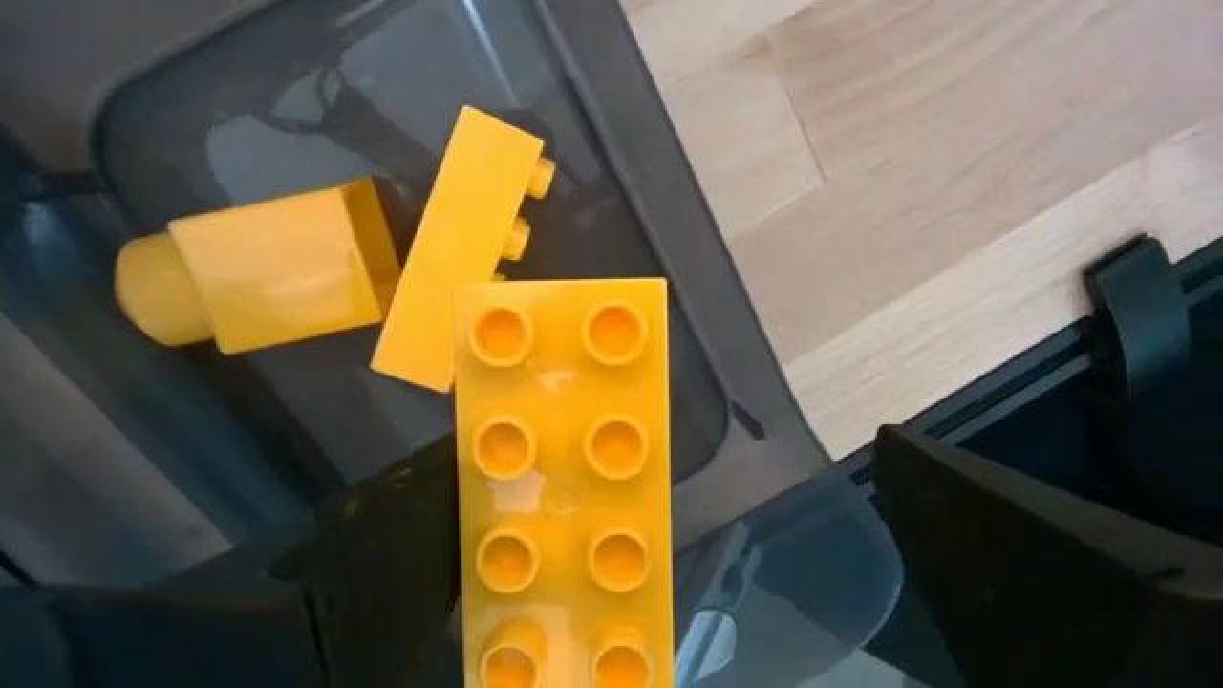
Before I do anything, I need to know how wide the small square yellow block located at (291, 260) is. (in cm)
3.3 cm
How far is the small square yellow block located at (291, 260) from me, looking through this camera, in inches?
Estimated at 5.8 in.
